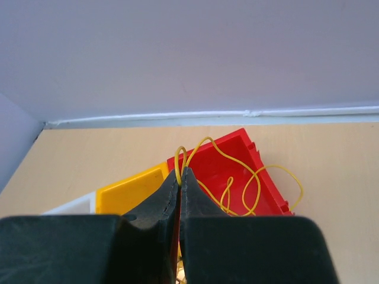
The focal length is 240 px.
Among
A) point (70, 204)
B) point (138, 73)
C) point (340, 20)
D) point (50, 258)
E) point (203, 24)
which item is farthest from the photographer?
point (138, 73)

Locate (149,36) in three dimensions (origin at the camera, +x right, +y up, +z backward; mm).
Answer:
(-64, 167, -362)

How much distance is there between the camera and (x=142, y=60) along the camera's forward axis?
410mm

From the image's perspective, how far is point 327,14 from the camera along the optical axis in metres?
0.273

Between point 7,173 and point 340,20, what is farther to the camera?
point 7,173

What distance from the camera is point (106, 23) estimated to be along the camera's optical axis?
0.362 m

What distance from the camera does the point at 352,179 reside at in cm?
31.3

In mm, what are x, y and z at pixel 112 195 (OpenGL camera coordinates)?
(-119, -79, -354)

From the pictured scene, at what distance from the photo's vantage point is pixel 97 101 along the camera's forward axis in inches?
21.72

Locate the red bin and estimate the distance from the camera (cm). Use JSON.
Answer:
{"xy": [236, 155], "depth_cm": 34.4}

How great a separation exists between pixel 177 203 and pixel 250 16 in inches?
11.41

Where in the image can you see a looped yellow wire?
(207,139)

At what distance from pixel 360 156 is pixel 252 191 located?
157mm

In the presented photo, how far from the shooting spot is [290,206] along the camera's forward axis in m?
0.322

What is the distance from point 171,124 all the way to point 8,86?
454 millimetres

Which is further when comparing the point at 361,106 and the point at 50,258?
the point at 361,106

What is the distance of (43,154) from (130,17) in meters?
0.436

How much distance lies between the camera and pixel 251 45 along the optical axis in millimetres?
331

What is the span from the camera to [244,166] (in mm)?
356
